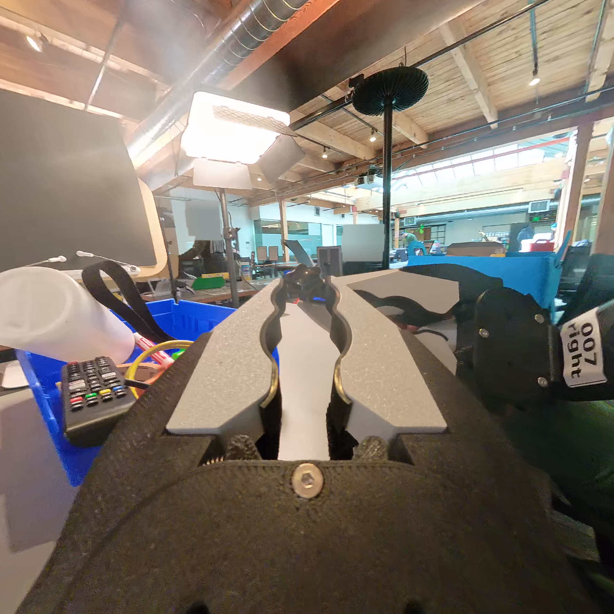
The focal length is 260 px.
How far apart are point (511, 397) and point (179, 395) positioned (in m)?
0.173

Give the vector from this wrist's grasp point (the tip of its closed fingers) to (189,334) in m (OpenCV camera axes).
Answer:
(-0.209, 0.066, 0.307)

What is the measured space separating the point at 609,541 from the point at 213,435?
1.026 ft

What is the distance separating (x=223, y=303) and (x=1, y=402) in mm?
1782

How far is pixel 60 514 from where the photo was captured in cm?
18.8

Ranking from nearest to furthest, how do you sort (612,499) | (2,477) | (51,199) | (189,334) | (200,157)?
(612,499)
(2,477)
(189,334)
(51,199)
(200,157)

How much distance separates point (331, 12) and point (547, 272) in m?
2.671

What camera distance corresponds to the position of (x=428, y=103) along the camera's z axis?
4.194 meters

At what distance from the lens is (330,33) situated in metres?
2.079

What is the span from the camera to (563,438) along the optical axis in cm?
18.7

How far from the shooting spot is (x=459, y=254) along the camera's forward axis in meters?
0.991

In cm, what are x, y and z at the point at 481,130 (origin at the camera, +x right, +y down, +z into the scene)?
(317.9, -321.4, 470.4)

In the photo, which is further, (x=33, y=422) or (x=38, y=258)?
(x=38, y=258)

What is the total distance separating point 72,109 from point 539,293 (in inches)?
47.65

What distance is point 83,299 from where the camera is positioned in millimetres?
238

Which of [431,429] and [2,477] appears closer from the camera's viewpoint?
[431,429]

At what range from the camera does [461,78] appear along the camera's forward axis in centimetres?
364.3

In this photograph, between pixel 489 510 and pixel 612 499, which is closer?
pixel 489 510

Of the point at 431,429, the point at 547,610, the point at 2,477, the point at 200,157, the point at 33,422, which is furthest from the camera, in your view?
the point at 200,157

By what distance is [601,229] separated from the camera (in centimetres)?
114.3

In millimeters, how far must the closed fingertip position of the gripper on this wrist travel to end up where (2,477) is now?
317

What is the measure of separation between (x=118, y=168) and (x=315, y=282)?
681mm

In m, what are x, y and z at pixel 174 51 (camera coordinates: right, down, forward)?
(-1.508, -2.901, 2.923)

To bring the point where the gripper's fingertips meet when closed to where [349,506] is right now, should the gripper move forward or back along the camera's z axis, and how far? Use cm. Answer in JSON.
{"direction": "back", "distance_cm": 10.6}

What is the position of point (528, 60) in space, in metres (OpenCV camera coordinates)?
(2.915, -3.248, 3.396)

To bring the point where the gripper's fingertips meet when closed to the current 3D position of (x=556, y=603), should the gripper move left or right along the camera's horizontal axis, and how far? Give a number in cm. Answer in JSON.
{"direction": "right", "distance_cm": 3.7}

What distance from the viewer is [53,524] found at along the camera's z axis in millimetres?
181
